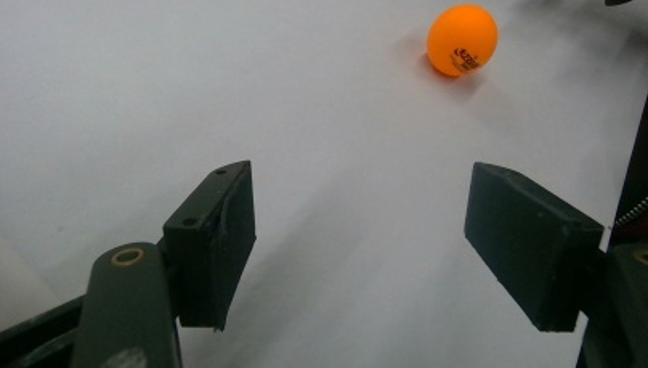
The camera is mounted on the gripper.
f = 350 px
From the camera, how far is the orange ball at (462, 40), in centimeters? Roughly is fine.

19 cm.

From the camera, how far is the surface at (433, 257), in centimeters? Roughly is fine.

16 cm.

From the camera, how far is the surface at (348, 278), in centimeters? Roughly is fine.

14 cm.

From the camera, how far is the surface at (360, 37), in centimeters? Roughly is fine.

22 cm.

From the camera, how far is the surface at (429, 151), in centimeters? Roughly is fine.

19 cm.

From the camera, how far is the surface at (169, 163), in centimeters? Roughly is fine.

15 cm.

